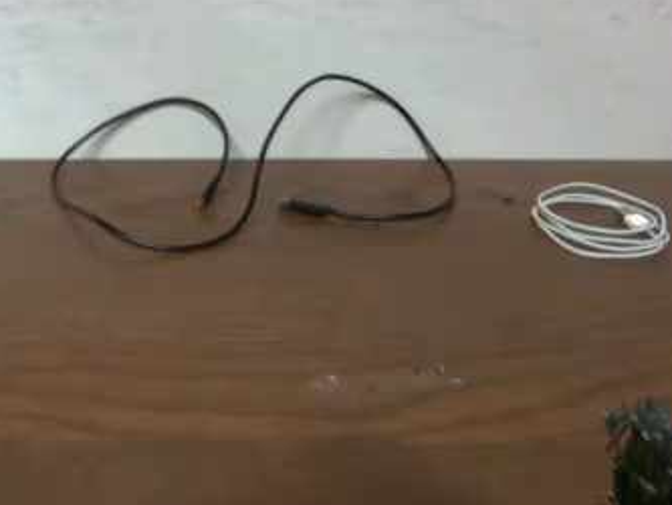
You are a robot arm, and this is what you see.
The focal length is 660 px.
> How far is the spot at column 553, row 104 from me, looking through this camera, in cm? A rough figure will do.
I'd say 61 cm.
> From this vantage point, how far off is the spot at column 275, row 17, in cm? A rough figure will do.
Maybe 55 cm.
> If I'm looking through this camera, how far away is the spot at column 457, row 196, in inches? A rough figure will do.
Looks like 22 in.
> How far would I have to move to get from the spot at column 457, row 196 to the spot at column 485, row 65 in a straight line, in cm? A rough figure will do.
roughly 12 cm
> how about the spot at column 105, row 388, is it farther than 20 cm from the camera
yes
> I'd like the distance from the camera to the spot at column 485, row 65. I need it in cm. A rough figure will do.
Approximately 59 cm.
